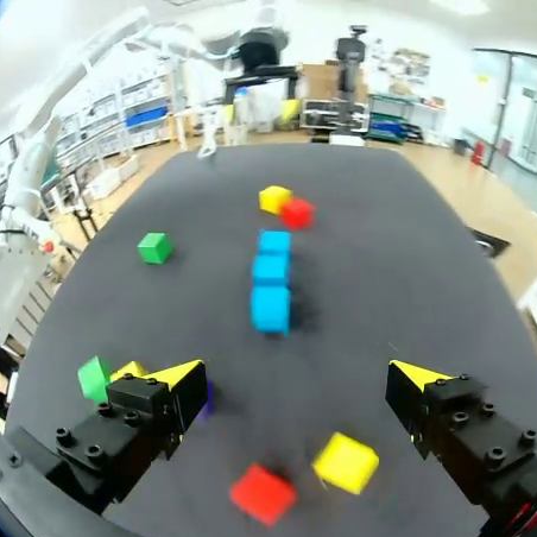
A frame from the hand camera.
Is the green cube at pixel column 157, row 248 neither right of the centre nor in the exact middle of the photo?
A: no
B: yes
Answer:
B: yes
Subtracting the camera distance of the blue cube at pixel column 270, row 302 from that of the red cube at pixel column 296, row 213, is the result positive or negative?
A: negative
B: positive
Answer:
B: positive
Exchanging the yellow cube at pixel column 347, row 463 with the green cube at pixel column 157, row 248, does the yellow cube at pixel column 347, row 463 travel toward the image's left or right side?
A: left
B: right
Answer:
A: left
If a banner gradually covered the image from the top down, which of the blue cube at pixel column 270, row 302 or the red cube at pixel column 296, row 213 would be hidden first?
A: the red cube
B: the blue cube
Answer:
A: the red cube
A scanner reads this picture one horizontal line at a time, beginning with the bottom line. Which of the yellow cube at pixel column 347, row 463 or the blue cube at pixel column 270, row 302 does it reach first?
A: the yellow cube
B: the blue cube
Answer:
A: the yellow cube
